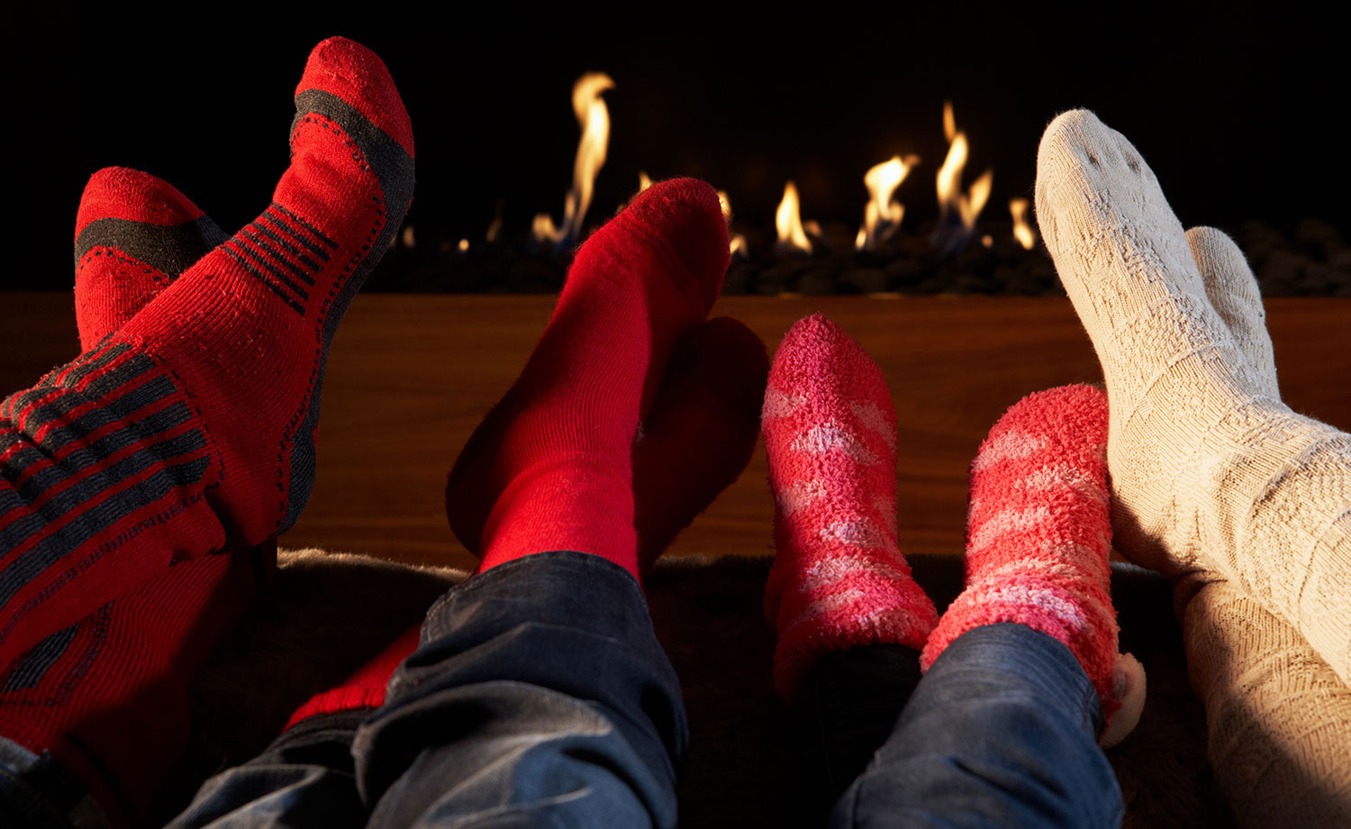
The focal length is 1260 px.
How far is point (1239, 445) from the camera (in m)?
0.562
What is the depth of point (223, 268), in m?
0.639
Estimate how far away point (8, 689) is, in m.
0.497
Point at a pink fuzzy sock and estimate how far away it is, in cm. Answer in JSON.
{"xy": [835, 506], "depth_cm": 64.1}
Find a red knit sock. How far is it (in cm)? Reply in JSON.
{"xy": [592, 387], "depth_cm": 67.5}
